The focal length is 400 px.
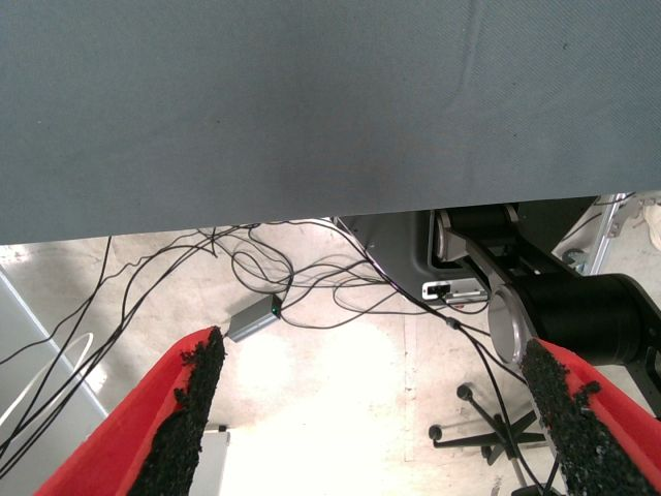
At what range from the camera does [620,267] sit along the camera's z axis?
1.405 m

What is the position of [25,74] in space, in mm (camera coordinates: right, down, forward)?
(-149, -85, 190)

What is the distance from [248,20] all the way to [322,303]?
1327mm

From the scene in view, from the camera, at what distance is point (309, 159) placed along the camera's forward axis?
222 millimetres

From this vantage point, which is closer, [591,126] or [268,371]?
[591,126]

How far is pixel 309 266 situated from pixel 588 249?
0.934 m

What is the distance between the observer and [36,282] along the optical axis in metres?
1.365

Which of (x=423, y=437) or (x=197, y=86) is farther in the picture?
(x=423, y=437)

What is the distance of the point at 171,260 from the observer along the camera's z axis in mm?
1334

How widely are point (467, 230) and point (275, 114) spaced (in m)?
0.719

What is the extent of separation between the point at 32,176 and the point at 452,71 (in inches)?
9.12

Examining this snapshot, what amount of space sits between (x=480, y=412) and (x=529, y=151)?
1.869 m

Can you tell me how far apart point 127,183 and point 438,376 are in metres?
1.727

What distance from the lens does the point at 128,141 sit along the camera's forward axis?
0.690 ft

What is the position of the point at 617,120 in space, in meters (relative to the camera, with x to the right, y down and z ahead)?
(0.152, -0.072, 0.216)

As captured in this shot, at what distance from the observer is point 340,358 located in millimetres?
1653

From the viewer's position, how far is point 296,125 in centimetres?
21.0

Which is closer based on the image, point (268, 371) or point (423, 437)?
point (268, 371)

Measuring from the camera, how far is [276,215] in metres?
0.242

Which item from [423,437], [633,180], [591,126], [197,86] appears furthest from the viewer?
[423,437]

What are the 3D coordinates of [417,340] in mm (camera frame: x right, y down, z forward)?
(321, 353, 1609)

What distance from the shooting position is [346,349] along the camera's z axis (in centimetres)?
162.8

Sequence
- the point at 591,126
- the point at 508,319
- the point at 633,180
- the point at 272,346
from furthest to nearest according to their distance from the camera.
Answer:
the point at 272,346
the point at 508,319
the point at 633,180
the point at 591,126
